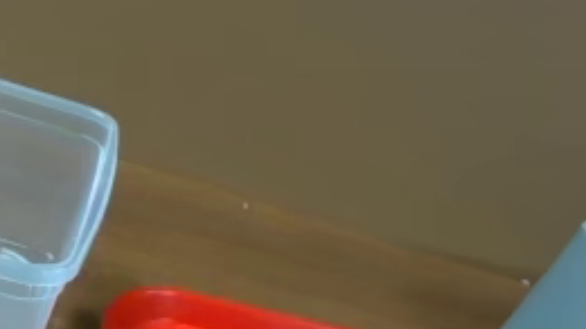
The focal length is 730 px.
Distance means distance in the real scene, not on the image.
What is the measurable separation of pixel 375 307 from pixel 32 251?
0.248m

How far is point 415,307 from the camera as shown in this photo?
562 mm

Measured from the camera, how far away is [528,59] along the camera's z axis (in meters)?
0.622

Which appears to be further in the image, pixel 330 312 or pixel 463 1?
pixel 463 1

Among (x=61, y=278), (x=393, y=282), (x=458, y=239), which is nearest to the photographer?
(x=61, y=278)

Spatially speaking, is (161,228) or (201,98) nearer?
(161,228)

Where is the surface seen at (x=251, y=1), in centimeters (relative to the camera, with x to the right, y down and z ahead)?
(-3.4, -12.3, 57.6)

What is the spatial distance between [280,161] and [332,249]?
0.087m

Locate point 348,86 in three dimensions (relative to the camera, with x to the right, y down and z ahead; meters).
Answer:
(0.041, -0.060, 0.612)

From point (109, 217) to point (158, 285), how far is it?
0.269 ft

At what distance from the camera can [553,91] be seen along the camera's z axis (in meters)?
0.635

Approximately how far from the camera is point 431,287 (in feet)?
1.981

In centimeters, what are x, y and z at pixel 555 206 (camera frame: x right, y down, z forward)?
(21.9, 3.8, 67.6)

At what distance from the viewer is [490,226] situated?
0.677m

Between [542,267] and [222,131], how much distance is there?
12.36 inches

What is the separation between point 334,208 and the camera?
2.141ft

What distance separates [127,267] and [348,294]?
16.9 cm

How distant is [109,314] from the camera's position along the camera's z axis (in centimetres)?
38.3

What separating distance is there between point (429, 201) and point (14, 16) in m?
0.377

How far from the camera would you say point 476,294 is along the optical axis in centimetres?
62.7

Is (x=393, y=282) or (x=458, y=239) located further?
(x=458, y=239)

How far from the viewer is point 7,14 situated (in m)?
0.555

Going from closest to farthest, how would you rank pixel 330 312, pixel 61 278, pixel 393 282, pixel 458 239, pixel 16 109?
1. pixel 61 278
2. pixel 16 109
3. pixel 330 312
4. pixel 393 282
5. pixel 458 239
